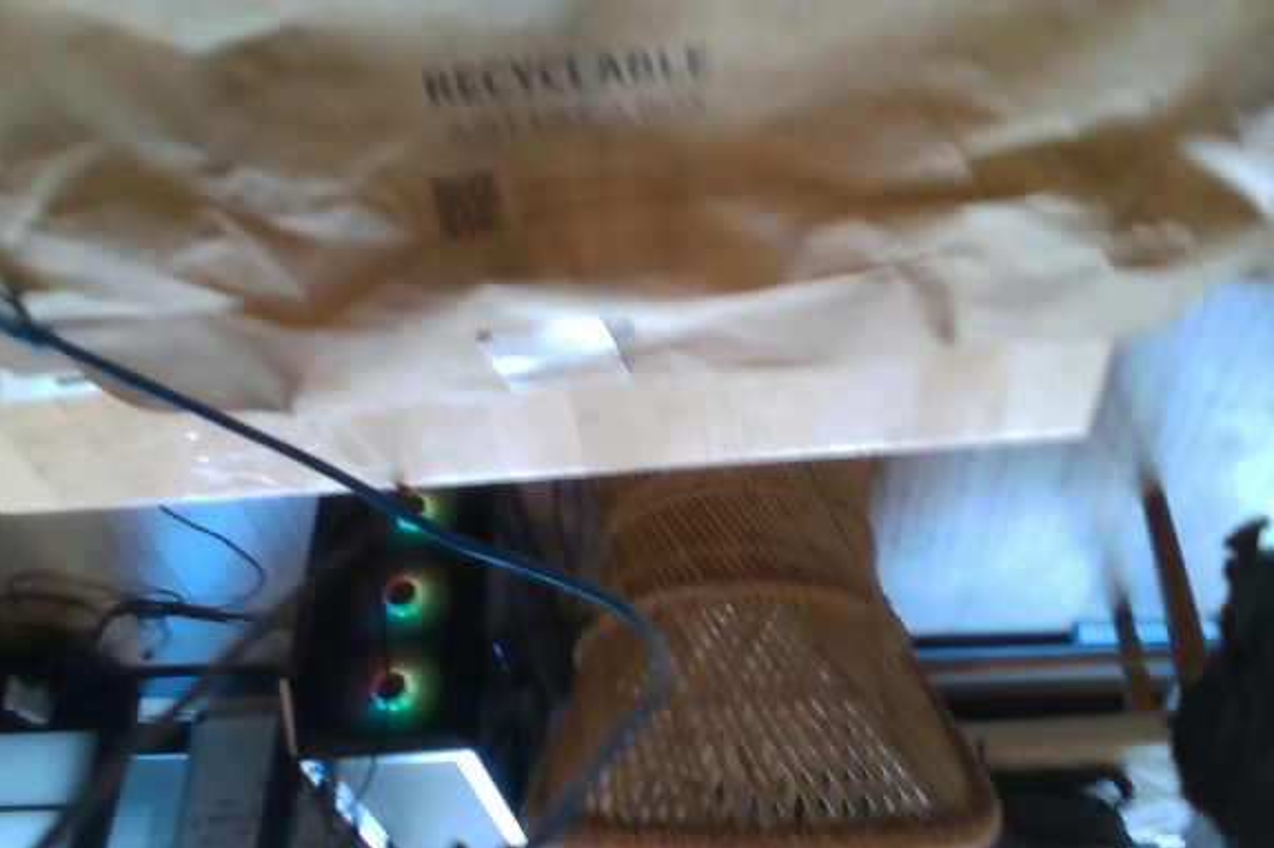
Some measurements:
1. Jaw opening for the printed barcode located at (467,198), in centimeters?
2.2 cm
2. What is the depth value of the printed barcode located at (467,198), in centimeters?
47.2 cm
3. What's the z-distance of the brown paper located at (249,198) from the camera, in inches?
18.7 in
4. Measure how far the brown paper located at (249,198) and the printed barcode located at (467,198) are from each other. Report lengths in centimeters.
7.6 cm
